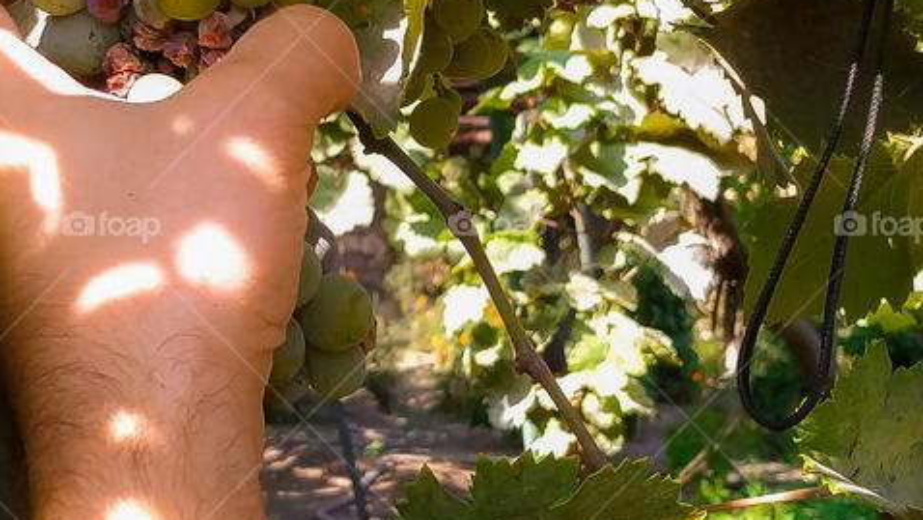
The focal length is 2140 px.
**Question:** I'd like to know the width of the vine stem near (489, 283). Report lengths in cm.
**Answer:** 0.6 cm

